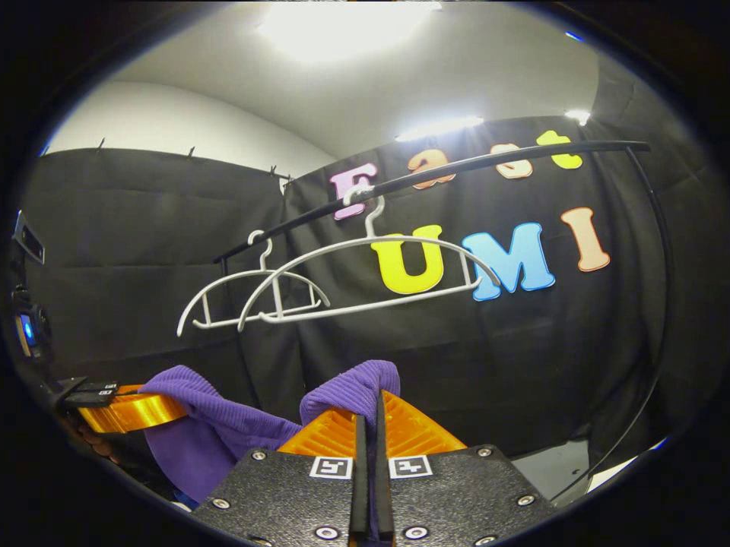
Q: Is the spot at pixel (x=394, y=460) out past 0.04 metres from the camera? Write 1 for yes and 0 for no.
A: 1
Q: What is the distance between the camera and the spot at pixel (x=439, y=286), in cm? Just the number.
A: 95.1
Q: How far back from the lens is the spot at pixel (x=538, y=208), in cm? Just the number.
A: 78.2
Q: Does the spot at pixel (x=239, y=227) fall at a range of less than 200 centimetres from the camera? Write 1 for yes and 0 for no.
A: 1
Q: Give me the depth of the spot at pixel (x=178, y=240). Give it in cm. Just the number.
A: 77.7
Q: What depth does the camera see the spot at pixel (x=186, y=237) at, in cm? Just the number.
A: 81.6
